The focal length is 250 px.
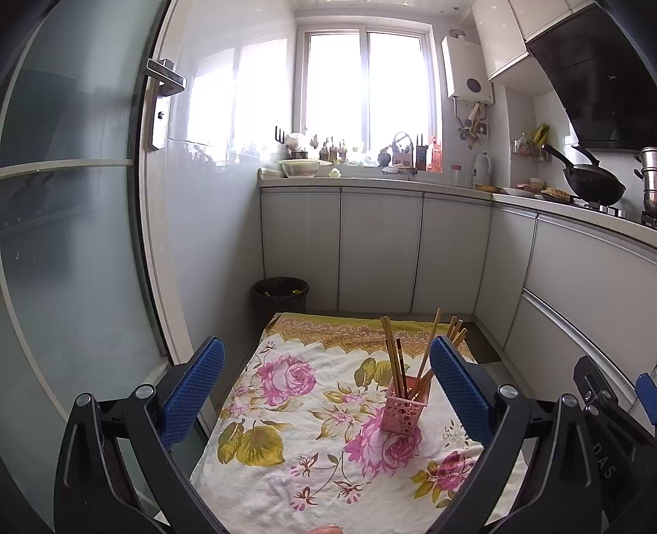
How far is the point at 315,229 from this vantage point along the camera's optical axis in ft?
4.058

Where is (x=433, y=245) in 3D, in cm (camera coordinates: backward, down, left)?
(-121.1, -12.2, -53.1)

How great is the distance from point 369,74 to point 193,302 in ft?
6.350

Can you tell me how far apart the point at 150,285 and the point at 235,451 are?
330 mm

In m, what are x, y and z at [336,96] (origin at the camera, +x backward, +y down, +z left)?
(-1.598, -1.305, -0.060)

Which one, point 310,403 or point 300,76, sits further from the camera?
point 300,76

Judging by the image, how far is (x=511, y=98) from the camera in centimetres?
106.4

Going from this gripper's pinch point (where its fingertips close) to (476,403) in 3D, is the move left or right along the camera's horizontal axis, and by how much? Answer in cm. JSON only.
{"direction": "right", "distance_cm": 5.1}

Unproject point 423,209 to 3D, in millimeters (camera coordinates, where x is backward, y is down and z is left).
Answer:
(-1160, -292, -465)

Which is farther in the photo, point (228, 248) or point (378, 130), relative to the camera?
point (378, 130)

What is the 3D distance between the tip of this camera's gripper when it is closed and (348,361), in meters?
0.544

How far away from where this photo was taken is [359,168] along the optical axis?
1650 mm

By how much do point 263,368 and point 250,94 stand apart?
1105 millimetres

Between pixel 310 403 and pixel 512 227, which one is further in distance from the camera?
pixel 512 227

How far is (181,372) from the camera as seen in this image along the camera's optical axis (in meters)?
0.080

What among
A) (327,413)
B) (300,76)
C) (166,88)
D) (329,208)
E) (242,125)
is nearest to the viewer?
(166,88)

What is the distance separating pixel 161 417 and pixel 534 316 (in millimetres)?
1121

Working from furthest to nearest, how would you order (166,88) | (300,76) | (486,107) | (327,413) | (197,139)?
(300,76) > (486,107) > (197,139) > (327,413) > (166,88)

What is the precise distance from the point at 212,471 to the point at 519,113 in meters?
2.179

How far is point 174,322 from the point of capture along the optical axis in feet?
1.376

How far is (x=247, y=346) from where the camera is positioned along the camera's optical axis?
3.582 feet

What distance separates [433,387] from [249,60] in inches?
54.94

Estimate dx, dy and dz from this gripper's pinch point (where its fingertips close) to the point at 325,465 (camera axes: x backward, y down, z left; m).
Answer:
(-0.213, 0.306, 0.005)

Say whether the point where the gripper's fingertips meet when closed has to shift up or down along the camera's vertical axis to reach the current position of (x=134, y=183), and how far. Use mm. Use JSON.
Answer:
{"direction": "up", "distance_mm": 172}

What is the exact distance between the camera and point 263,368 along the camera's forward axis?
0.585 meters

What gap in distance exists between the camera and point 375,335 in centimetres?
73.6

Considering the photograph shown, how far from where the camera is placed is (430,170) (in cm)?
161.6
